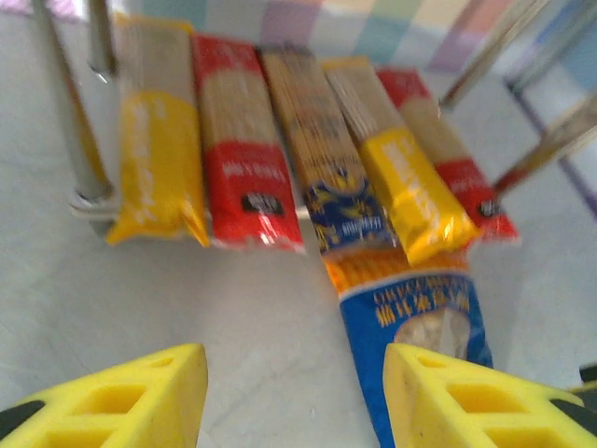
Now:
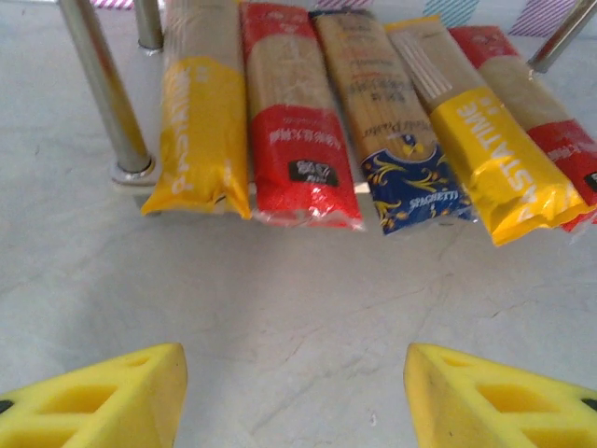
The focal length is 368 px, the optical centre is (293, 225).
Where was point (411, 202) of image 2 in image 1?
[343, 226]
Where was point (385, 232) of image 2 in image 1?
[322, 252]
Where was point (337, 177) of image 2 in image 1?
[282, 207]
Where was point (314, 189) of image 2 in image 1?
[263, 219]
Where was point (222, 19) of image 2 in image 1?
[175, 51]
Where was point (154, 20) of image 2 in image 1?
[108, 49]
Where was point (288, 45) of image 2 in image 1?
[237, 80]
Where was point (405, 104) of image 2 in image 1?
[339, 140]
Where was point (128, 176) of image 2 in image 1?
[85, 203]
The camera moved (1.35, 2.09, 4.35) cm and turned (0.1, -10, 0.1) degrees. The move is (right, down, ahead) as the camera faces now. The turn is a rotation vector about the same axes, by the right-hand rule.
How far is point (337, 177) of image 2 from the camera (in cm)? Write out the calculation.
Same point in image 1: (282, 207)
Lens distortion: small
With the camera's turn undone = (282, 207) rotated by (-0.1, 10, -0.1) degrees = (347, 207)
Disparity in y = 207 - 177 = 30 px
Pixels from centre = 207 - 225 = -18 px
Depth = (focal length * move down - pixels from centre * move ahead) / disparity = (368 * 2.09 - (-18) * 4.35) / 30 = (769.12 - (-78.3)) / 30 = 847.42 / 30 = 28.2 cm
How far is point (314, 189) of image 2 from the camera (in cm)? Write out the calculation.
Same point in image 1: (263, 219)
Lens distortion: small
With the camera's turn undone = (263, 219) rotated by (-0.1, 10, -0.1) degrees = (327, 220)
Disparity in y = 220 - 189 = 31 px
Pixels from centre = 220 - 225 = -5 px
Depth = (focal length * move down - pixels from centre * move ahead) / disparity = (368 * 2.09 - (-5) * 4.35) / 31 = (769.12 - (-21.75)) / 31 = 790.87 / 31 = 25.5 cm
